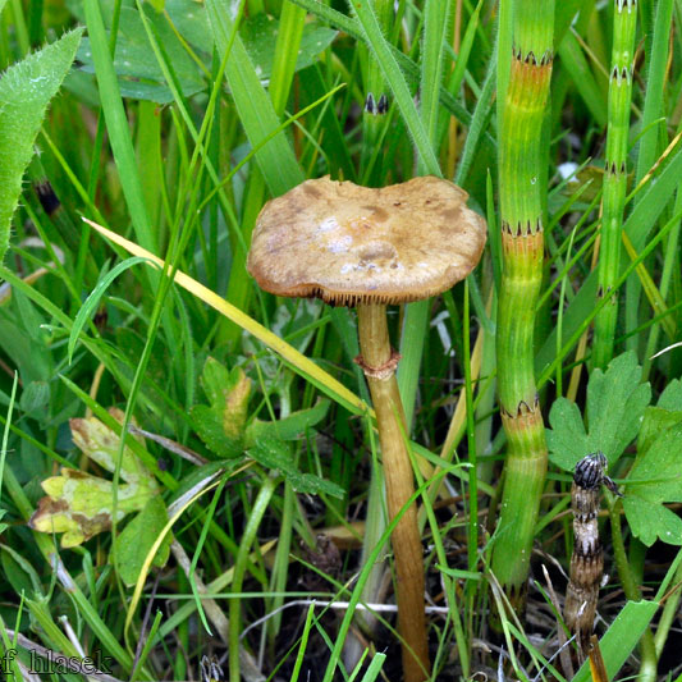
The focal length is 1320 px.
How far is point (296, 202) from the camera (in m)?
0.22
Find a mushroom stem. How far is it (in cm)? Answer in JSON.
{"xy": [396, 497], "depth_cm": 23.7}
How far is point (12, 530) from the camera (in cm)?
25.6
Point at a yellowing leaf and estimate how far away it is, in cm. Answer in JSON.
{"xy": [90, 491], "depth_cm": 24.3}
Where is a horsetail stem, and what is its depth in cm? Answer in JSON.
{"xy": [585, 547], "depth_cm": 21.4}
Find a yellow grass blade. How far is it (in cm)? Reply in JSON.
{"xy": [247, 324], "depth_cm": 23.8}
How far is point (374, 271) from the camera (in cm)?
20.6
